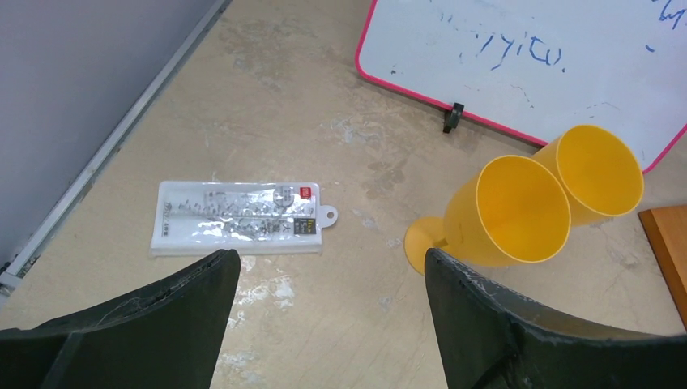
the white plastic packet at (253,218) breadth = 3.1 in.
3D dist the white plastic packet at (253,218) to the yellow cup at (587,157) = 13.4 in.
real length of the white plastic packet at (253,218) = 7.5 in.
